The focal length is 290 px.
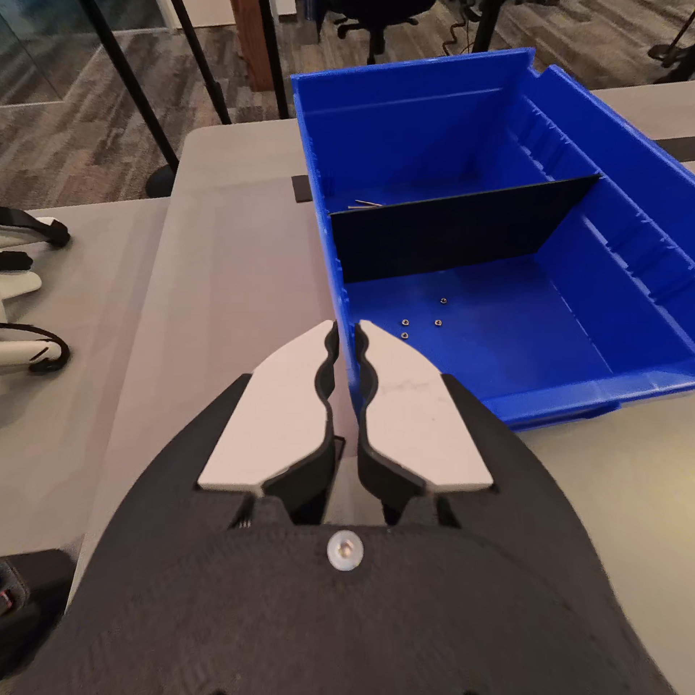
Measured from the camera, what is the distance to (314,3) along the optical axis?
1.566 meters

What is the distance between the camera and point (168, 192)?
144.4 cm

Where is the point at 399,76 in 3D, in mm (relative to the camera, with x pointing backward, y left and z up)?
(-247, -44, 230)

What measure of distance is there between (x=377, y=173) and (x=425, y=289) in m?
0.152

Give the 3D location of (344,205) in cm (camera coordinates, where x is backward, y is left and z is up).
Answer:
(-31.3, 0.4, 15.2)

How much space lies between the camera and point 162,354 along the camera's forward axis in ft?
0.774

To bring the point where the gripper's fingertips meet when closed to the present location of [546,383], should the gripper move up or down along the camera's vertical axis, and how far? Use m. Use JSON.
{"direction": "down", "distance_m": 0.037}

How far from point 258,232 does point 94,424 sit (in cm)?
25.7

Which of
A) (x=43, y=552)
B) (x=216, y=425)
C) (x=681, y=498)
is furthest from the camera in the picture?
(x=43, y=552)

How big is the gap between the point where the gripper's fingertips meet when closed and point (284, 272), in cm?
15.6

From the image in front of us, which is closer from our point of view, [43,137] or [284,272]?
[284,272]

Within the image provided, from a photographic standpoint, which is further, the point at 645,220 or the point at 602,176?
the point at 602,176

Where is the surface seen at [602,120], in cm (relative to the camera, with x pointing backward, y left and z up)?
(-20.1, -17.6, 15.6)

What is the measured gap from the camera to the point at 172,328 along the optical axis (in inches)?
9.75

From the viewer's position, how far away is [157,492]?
61 mm

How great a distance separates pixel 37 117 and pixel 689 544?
336.8 centimetres

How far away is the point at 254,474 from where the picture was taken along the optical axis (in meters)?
0.065

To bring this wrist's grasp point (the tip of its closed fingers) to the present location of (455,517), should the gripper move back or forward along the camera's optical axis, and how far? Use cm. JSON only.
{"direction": "back", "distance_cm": 8.5}

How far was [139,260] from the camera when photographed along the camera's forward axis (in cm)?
40.4

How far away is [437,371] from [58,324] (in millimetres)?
465

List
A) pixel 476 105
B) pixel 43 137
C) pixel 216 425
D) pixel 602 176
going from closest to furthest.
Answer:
1. pixel 216 425
2. pixel 602 176
3. pixel 476 105
4. pixel 43 137

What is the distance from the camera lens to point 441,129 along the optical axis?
0.287 metres

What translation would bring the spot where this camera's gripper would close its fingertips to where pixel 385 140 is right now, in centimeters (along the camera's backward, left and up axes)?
(-14.4, -3.8, 19.4)

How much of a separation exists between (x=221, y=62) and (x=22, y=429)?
3.192 m

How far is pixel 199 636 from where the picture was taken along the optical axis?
0.132ft

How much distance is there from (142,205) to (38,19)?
15.490ft
